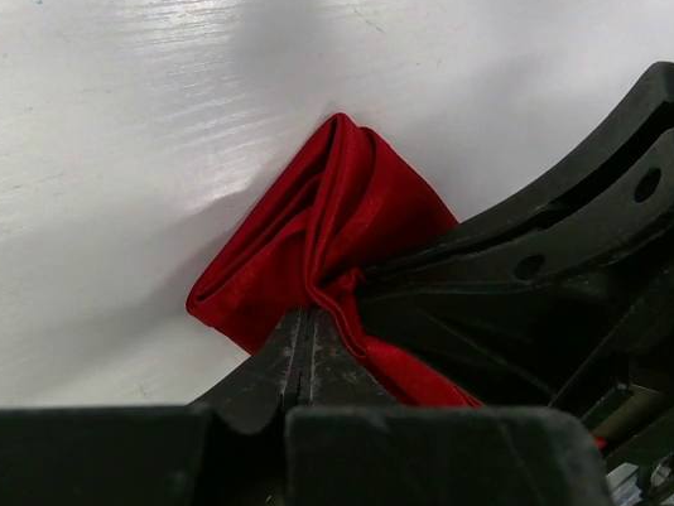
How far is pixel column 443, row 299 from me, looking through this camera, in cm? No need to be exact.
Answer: About 14 centimeters from the camera.
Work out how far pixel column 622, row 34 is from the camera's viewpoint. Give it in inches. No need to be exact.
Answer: About 9 inches.
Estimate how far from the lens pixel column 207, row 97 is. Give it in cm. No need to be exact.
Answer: Roughly 15 centimeters from the viewpoint.
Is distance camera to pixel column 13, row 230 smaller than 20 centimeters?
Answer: Yes.
